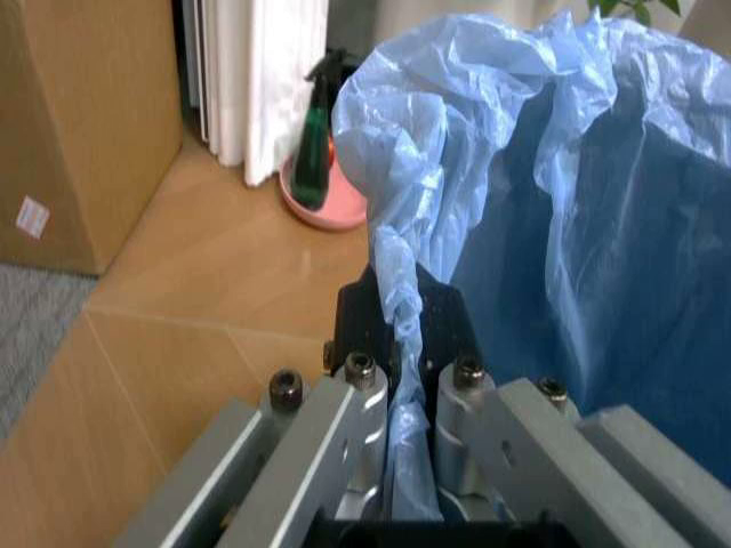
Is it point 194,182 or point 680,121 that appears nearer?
point 680,121

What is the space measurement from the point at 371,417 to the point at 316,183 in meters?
0.656

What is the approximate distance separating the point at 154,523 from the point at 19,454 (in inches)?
19.53

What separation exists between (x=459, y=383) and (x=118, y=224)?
2.109 feet

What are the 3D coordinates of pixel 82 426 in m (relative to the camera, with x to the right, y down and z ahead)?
(-0.329, 0.133, 0.432)

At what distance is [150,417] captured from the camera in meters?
0.452

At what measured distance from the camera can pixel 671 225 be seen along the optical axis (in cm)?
16.5

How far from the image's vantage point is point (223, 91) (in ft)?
2.334

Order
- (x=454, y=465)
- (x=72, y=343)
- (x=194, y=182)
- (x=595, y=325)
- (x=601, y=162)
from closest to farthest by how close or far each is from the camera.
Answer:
(x=454, y=465)
(x=601, y=162)
(x=595, y=325)
(x=72, y=343)
(x=194, y=182)

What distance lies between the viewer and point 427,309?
0.365 feet

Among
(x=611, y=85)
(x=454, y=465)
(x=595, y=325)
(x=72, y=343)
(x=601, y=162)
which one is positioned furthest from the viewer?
(x=72, y=343)

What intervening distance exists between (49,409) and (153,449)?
0.425ft

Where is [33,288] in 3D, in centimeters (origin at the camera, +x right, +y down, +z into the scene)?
(-47.1, 1.3, 52.6)

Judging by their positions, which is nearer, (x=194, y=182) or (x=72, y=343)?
(x=72, y=343)

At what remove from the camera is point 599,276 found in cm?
18.7

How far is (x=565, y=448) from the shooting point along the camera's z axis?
0.214 ft

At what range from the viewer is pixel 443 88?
0.384ft

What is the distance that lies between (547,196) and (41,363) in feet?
1.919

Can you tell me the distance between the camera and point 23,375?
1.485 feet

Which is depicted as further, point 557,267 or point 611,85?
point 557,267

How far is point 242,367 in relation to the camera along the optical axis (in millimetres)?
519

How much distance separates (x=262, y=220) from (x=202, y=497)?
0.674 meters

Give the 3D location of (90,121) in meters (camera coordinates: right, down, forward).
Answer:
(-0.364, -0.155, 0.492)
